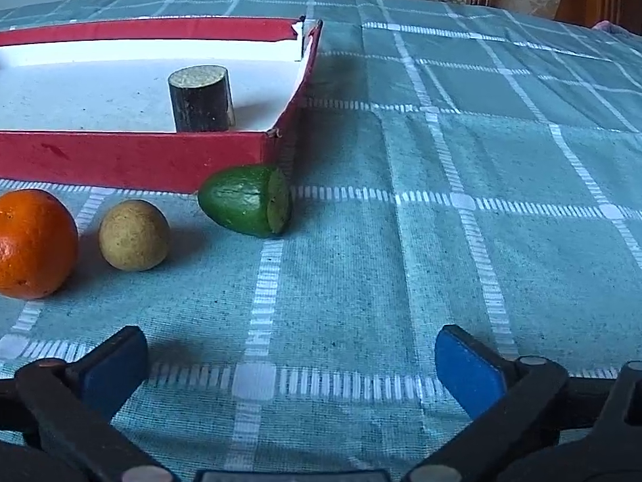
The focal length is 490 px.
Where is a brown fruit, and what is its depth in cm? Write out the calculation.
Pixel: (135, 236)
Endpoints: (134, 198), (134, 271)
Apparent size = 271 - 198 = 73 px
Real size ≈ 2.8 cm
Distance = focal length × real size / apparent size = 490 × 2.8 / 73 = 18.8 cm
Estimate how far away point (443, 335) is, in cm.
14.1
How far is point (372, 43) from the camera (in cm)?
43.3
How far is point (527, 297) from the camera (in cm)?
18.2
